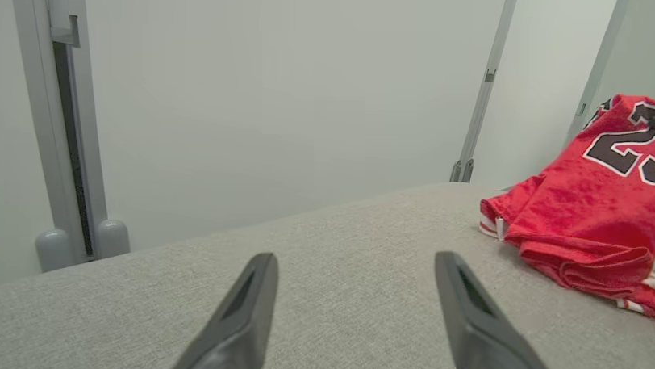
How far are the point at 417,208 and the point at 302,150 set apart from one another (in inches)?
15.01

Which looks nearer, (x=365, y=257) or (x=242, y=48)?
(x=365, y=257)

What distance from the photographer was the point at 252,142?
2.238ft

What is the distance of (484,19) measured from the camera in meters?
0.941

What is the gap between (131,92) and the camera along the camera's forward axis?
545 millimetres

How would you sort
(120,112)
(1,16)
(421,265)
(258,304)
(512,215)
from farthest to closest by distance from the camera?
1. (120,112)
2. (1,16)
3. (512,215)
4. (421,265)
5. (258,304)

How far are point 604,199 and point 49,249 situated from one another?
654 millimetres

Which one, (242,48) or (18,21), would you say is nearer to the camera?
(18,21)

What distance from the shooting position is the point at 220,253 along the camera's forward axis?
0.282 meters

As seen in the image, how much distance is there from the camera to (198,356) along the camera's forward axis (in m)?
0.072

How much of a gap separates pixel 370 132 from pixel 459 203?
0.430 meters

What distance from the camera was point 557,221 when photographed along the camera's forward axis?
0.337m

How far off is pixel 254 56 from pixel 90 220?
0.333m

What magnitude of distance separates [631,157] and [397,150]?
61.1cm

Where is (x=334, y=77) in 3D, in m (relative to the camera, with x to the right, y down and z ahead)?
(0.015, -0.190, 0.740)

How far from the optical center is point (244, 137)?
26.44 inches

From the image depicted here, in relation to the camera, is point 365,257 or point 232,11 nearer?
point 365,257

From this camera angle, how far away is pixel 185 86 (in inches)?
23.02

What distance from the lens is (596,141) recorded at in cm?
36.4

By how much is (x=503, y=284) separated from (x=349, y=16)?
22.33 inches

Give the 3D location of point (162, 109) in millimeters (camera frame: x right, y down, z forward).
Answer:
(-225, -101, 576)

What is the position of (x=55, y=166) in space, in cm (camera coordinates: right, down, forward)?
(-33.9, -2.1, 52.0)

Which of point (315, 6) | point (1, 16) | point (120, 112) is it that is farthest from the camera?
point (315, 6)
